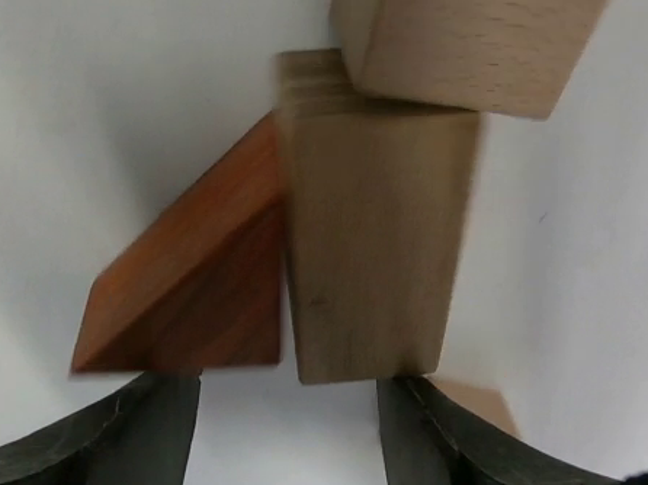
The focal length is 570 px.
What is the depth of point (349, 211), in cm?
9.5
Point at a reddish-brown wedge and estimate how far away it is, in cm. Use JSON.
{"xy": [186, 302], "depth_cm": 10.5}
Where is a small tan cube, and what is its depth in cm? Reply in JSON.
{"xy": [477, 28], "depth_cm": 7.4}
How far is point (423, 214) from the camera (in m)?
0.097
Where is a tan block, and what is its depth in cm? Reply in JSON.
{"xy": [377, 169], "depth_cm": 9.0}
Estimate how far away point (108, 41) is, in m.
0.099
